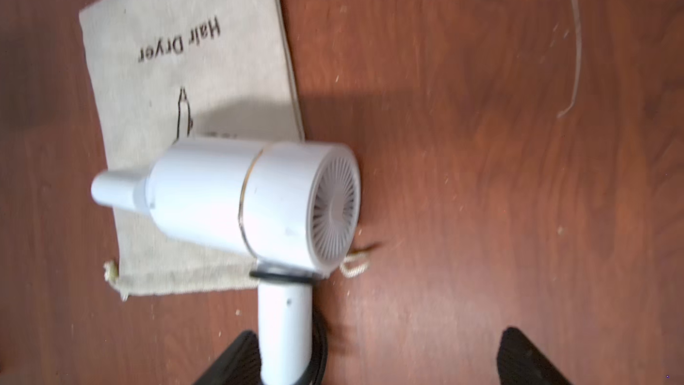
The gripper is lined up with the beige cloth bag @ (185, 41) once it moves 0.159 m left and 0.053 m up.
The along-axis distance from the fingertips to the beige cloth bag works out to 0.207 m.
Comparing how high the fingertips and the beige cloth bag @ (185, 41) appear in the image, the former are lower.
